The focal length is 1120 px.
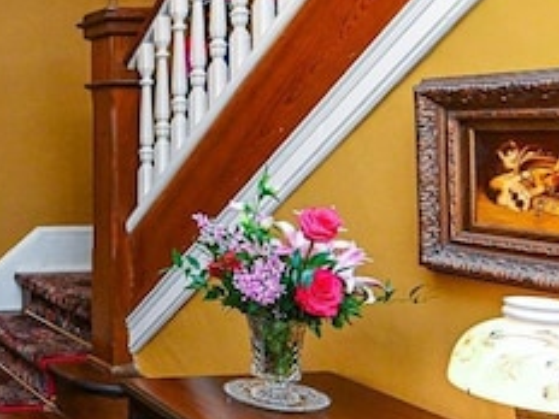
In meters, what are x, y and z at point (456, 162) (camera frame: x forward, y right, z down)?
(2.27, 0.34, -0.09)

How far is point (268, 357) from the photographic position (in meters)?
2.37

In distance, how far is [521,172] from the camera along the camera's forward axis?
2.12 metres

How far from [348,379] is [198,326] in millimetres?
846

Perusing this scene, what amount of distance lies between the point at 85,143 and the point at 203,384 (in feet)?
11.0

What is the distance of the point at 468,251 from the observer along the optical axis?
88.2 inches

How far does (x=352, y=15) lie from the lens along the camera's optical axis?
2648 mm

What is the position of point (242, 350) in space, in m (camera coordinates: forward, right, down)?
(3.20, -0.11, 0.40)

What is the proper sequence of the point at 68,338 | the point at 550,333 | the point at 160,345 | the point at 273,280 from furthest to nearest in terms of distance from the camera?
1. the point at 68,338
2. the point at 160,345
3. the point at 273,280
4. the point at 550,333

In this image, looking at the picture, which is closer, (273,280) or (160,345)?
(273,280)

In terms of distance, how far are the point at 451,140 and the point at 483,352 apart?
2.04ft

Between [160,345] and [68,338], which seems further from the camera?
[68,338]

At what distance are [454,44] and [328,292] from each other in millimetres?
562

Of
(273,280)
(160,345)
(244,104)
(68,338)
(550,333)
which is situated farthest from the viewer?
(68,338)

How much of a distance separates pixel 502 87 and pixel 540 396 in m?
0.66

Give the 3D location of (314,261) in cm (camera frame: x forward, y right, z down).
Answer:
(226, 7, 10)

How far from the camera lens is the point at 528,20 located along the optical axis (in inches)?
84.0

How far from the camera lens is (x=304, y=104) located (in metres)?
2.85

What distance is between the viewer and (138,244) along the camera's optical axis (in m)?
3.72

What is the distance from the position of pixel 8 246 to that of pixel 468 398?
3.78 m

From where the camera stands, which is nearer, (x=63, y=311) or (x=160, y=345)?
(x=160, y=345)

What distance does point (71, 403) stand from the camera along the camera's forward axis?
155 inches

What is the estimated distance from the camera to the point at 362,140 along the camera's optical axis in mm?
2654
